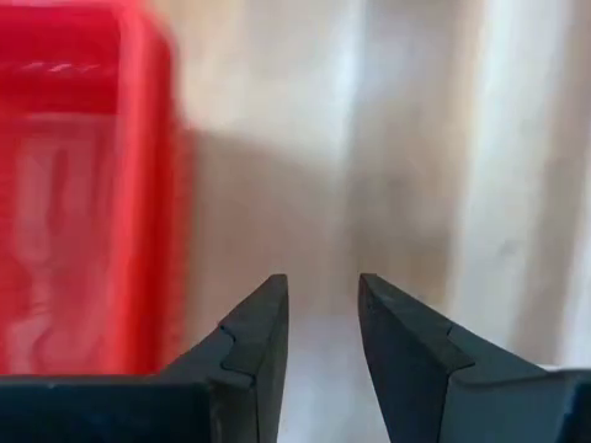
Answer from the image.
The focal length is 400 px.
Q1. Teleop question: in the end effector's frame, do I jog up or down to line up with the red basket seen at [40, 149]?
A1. Up

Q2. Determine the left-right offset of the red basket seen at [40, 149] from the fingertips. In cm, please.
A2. Left by 10.9 centimeters

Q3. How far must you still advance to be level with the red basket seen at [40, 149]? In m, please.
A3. About 0.059 meters

